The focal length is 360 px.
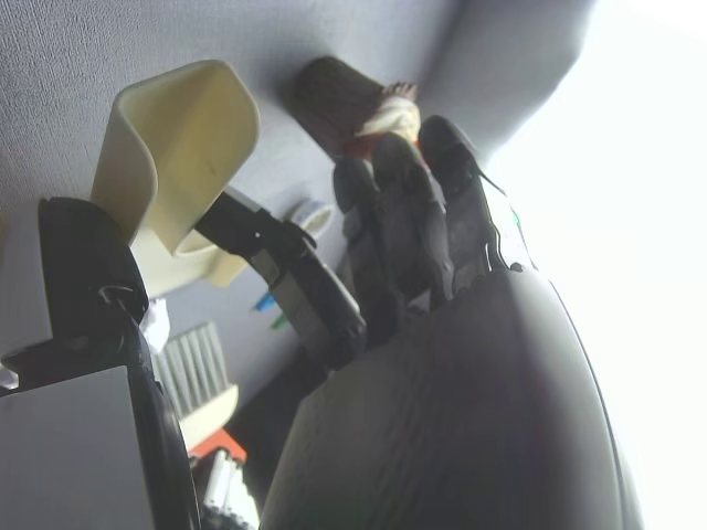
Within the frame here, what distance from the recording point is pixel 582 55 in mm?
251

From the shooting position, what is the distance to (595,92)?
29.9 centimetres

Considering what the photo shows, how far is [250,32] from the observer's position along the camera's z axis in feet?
0.517

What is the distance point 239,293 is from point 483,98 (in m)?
0.279

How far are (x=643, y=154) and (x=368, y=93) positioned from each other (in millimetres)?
264

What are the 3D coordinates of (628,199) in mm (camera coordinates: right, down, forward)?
(234, -78, 339)

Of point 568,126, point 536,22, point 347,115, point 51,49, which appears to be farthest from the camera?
point 568,126

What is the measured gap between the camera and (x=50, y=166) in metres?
0.133

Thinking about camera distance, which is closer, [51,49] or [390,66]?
[51,49]

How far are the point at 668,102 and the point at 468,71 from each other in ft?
0.519

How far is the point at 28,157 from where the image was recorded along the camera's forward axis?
0.408ft

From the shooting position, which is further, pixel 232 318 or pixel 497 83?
pixel 232 318

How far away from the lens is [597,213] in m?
0.362

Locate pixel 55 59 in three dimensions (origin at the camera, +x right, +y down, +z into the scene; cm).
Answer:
(-10.1, -7.0, 11.0)

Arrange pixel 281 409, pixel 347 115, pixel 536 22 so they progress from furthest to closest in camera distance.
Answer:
pixel 281 409, pixel 536 22, pixel 347 115

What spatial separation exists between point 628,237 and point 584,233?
38mm

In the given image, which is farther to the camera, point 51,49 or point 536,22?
point 536,22

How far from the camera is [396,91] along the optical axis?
187 millimetres

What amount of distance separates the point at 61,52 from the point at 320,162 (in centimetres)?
18.6

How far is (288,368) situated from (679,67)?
76.6 centimetres

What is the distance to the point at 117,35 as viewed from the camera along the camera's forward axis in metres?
0.119

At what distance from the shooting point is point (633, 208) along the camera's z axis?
34.2 cm

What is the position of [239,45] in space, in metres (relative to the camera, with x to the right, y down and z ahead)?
(-0.061, -0.104, 0.158)
